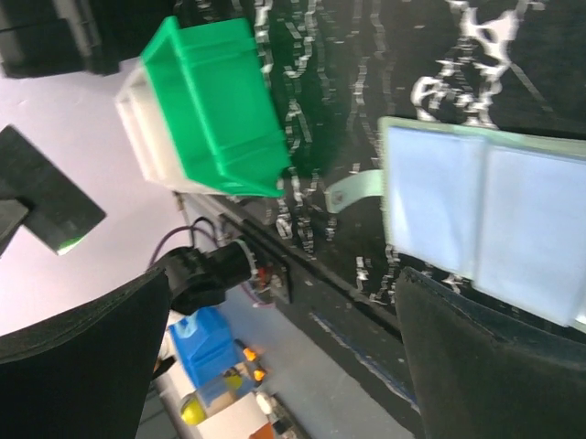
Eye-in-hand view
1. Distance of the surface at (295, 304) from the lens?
21.6 in
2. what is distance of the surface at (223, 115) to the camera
14.2 in
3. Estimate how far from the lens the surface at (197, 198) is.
29.4 in
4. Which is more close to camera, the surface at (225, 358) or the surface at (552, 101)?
The surface at (552, 101)
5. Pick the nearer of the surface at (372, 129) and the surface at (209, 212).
The surface at (372, 129)
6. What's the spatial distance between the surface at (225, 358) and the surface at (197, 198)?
16.9 in
